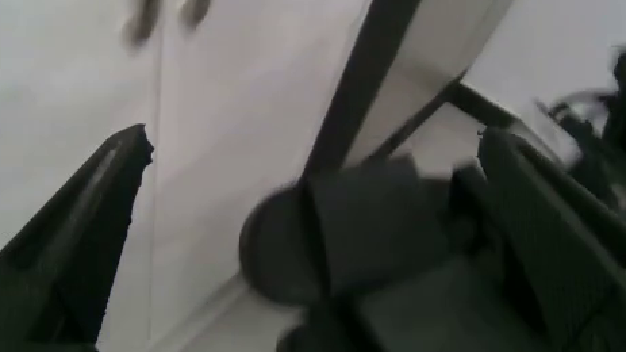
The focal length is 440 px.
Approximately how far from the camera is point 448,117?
4.501 feet

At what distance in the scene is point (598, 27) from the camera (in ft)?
3.492

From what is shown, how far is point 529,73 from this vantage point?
3.978ft

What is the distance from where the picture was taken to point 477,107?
1365mm

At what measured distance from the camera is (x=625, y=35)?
1.040 meters

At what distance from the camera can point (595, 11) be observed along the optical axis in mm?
1052

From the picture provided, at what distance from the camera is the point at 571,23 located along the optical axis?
43.05 inches
